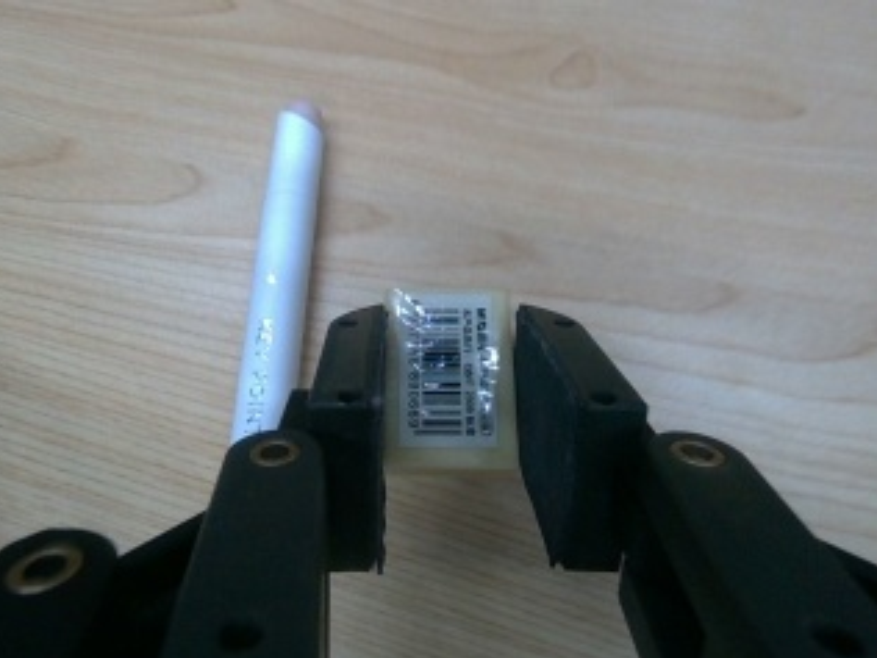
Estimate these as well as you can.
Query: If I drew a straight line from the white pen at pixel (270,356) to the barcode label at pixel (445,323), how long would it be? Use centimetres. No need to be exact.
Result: 4
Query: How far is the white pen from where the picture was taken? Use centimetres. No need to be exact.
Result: 13
